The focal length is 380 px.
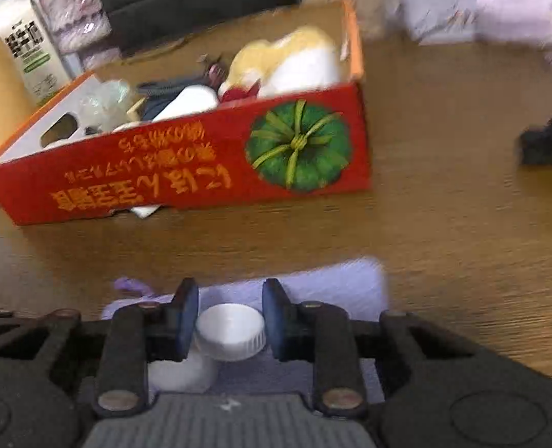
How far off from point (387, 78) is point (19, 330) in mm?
340

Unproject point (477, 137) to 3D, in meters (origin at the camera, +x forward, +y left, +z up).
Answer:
(0.228, -0.138, 0.055)

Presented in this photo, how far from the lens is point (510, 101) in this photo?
0.25 meters

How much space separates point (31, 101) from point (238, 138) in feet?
1.11

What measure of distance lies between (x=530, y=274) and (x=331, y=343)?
126 millimetres

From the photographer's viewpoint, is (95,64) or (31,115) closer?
(31,115)

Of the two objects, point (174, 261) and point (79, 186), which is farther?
point (79, 186)

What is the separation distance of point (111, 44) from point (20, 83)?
18.1cm

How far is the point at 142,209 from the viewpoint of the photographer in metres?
0.26

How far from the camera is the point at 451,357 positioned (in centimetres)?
7.4

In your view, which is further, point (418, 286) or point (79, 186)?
point (79, 186)

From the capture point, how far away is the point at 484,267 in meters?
0.16

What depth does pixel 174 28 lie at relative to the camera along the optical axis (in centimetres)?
44.9

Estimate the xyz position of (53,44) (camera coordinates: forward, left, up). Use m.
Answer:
(0.471, 0.341, 0.276)

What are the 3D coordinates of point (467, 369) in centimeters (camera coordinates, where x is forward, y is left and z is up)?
(6.4, -3.7, -2.8)

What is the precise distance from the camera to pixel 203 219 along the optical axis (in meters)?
0.24

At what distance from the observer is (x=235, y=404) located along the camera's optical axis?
0.189ft

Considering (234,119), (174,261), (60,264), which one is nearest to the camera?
(234,119)

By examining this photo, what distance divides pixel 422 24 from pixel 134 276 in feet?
1.26

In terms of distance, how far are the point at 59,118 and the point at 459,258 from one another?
0.40 m

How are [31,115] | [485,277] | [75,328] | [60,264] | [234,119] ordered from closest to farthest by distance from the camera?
[75,328]
[485,277]
[234,119]
[60,264]
[31,115]

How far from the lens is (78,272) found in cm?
23.4

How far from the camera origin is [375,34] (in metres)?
0.40
